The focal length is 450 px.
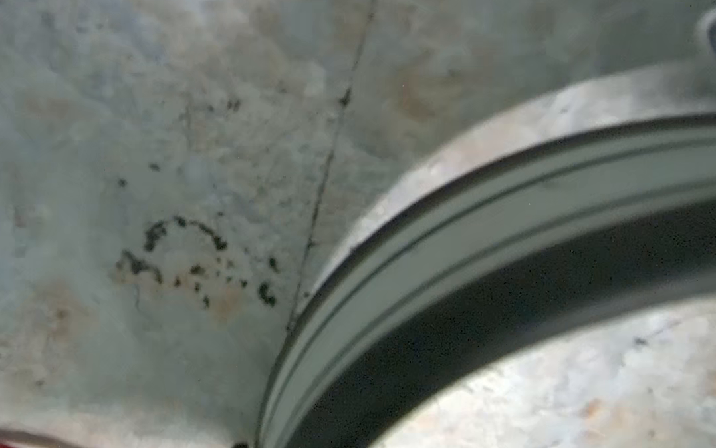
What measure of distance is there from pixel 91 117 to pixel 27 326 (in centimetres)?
4.4

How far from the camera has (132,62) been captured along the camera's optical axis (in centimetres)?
6.8

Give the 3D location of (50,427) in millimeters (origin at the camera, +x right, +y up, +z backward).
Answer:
(-69, -43, -89)

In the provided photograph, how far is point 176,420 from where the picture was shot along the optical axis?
9.4cm

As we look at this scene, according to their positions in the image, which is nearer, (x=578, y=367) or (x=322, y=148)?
(x=322, y=148)

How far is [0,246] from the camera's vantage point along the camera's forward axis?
0.073 metres

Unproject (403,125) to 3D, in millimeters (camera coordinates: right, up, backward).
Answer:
(7, 16, -81)

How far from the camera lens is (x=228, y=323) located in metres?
0.088

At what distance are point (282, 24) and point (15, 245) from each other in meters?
0.063

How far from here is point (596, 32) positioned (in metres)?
0.083

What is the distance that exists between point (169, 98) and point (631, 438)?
0.123 metres

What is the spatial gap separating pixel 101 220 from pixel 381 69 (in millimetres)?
56

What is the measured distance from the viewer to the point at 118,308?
0.082 meters

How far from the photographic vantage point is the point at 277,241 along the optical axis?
84mm

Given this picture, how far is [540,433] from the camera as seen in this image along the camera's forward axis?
0.374 ft

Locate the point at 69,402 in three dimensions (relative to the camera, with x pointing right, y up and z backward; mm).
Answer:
(-63, -37, -88)

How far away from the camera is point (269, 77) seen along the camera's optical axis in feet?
0.242

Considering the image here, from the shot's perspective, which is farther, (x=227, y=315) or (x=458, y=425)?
(x=458, y=425)

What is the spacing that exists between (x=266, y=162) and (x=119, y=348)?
0.048m

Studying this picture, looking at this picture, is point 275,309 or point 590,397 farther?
point 590,397
